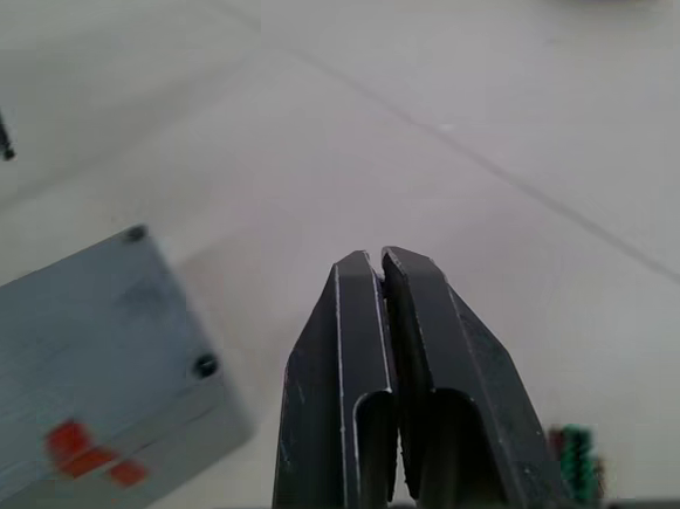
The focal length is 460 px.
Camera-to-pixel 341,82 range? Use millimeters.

328 mm

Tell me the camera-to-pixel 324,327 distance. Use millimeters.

70 mm

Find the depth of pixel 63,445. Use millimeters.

117 mm

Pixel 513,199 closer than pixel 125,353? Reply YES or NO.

NO

